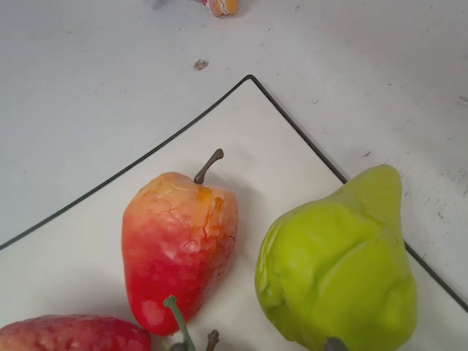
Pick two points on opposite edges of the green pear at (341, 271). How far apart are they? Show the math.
Real size ≈ 6.3 cm
Endpoints: (256, 284), (409, 261)
Apparent size = √((409 - 256)² + (284 - 261)²) = 155 px
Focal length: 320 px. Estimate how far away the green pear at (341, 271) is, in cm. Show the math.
Depth = focal length · real size / apparent size = 320 · 6.3 / 155 = 13.0 cm
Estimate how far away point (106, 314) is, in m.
0.18
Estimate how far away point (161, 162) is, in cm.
21.5
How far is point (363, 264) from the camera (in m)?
0.12
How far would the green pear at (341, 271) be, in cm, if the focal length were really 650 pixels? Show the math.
Depth = focal length · real size / apparent size = 650 · 6.3 / 155 = 26.4 cm
